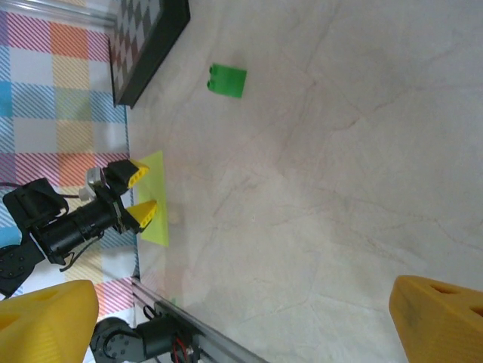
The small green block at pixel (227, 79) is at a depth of 33.6 centimetres.
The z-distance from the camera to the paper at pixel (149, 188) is 65.3 centimetres.
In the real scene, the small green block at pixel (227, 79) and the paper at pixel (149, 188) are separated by 38.8 centimetres, point to point.
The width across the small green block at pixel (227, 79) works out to 3.9 centimetres.
